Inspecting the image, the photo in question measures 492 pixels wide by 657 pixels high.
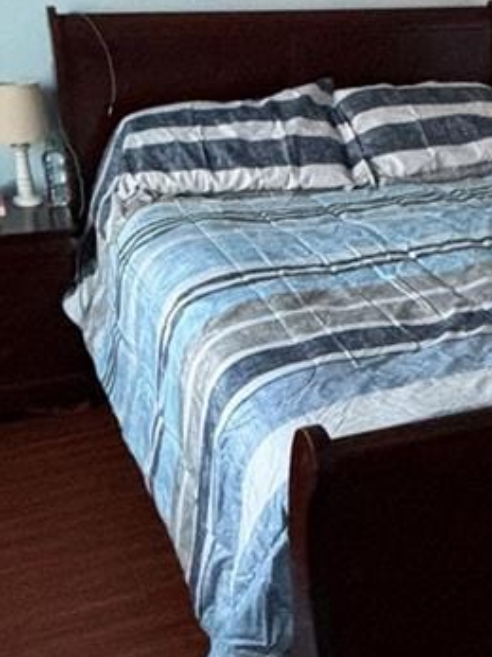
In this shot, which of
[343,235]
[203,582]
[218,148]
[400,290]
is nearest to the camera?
[203,582]

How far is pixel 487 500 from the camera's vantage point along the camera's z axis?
3.61 feet

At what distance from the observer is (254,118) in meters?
2.81

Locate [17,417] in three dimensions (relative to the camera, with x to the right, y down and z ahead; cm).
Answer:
(-70, 28, 293)

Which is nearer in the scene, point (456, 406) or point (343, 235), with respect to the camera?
point (456, 406)

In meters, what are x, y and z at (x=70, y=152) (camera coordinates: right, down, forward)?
(-0.56, -0.57, 2.97)

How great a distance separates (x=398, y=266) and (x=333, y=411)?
714 mm

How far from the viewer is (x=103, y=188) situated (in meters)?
2.79

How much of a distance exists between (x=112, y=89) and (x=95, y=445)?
1127 millimetres

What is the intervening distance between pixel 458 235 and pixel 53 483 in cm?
131

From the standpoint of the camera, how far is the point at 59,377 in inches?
114

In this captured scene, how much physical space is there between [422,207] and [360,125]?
1.62 feet

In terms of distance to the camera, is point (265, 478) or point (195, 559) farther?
point (195, 559)

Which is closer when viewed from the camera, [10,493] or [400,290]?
[400,290]

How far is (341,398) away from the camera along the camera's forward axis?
56.8 inches

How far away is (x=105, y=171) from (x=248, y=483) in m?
1.65

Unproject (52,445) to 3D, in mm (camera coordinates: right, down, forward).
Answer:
(-567, 346, 2772)

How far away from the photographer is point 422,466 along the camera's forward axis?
1.04m

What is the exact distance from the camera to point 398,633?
1.14 meters

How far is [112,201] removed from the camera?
270 cm

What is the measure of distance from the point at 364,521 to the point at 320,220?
1.43 m

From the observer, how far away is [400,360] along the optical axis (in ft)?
5.13

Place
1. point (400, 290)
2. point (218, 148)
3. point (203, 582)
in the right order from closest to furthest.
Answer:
point (203, 582)
point (400, 290)
point (218, 148)
